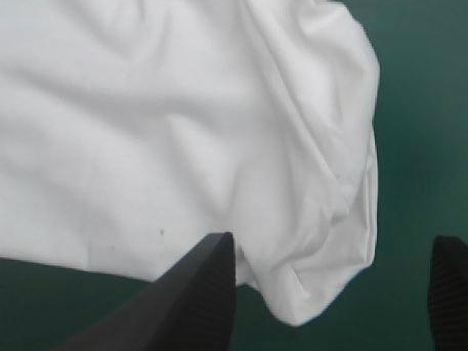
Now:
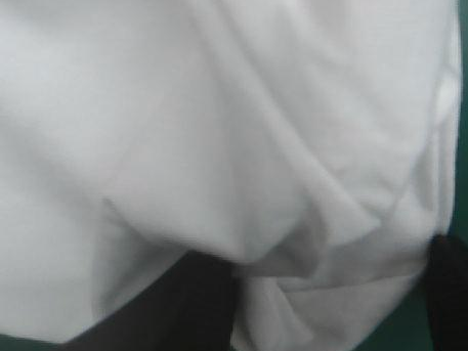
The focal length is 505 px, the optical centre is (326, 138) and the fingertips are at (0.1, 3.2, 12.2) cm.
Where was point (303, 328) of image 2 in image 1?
[305, 292]
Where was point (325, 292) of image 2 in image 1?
[313, 273]
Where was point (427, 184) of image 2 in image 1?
[364, 209]
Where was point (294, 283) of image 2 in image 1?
[302, 264]
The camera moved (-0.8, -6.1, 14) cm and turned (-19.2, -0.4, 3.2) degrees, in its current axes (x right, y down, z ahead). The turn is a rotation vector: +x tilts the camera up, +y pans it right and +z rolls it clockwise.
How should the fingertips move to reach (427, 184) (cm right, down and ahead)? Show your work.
Match in image 1: (364, 209)
Lens distortion: small
Without the rotation = (364, 209) rotated by (19.2, 0.4, -3.2) degrees = (367, 36)
Parallax in y = 36 - 184 = -148 px
Pixels from centre = 36 - 138 = -102 px
Depth = (focal length · move down - pixels from centre · move ahead) / parallax = (505 · (-6.1) - (-102) · 14) / (-148) = (-3080.5 - (-1428)) / (-148) = -1652.5 / (-148) = 11.2 cm
Right of the camera = (x - centre x) · depth / focal length = (427 - 326) · 11.2 / 505 = 2.2 cm
Down from the camera = (y - centre y) · depth / focal length = (184 - 138) · 11.2 / 505 = 1.0 cm
From the fingertips = (right, down, depth) - fingertips = (2.2, 1.0, 11.2) - (0.1, 3.2, 12.2) = (2.1, -2.2, -1.0) cm
Between the fingers? no
